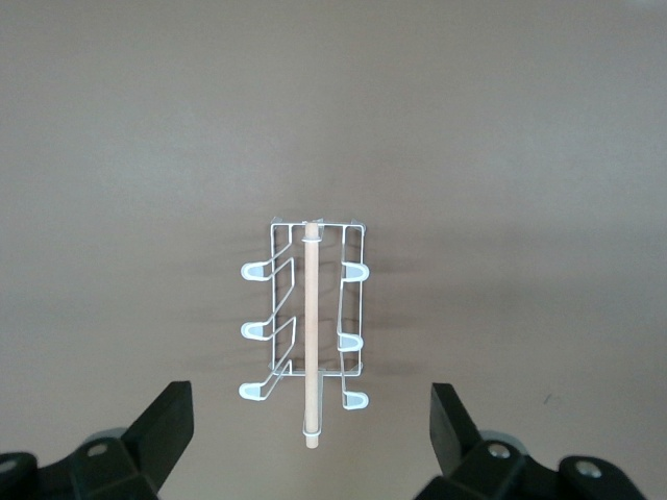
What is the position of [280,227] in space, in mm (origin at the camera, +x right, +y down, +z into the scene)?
(-80, -39, 582)

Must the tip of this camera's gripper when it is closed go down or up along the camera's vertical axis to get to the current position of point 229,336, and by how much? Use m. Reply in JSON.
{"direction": "down", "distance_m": 0.062}

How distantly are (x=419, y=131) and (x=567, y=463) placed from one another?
522mm

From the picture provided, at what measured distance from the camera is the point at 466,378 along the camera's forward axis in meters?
0.620

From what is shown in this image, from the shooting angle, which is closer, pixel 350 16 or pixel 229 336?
pixel 350 16

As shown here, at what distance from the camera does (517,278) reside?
0.598m

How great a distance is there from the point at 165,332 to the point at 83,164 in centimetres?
26.9

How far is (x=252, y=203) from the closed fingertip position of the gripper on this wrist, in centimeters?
45.0

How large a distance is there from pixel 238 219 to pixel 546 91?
471 millimetres

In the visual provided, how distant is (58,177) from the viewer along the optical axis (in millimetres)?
571

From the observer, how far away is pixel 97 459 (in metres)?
0.100

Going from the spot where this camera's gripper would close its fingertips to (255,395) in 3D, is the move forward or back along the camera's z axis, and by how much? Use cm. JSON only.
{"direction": "forward", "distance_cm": 29.5}

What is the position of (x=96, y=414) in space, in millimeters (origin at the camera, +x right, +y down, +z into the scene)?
(-374, 249, 623)

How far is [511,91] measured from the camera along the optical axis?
560 millimetres

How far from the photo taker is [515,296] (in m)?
0.602

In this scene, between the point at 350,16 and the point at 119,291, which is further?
the point at 119,291

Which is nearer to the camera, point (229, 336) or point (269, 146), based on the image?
point (269, 146)

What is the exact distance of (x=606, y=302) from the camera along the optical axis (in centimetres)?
60.5

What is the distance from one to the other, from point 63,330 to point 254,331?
357 mm

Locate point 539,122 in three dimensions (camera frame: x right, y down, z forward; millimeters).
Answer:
(286, -187, 566)

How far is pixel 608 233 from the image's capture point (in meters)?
0.590

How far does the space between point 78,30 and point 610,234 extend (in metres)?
0.803

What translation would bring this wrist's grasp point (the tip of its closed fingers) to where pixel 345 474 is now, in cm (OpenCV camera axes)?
(2.4, 29.0, 47.8)

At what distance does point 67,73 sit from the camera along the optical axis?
0.551 metres

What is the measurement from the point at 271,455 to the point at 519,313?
445 mm
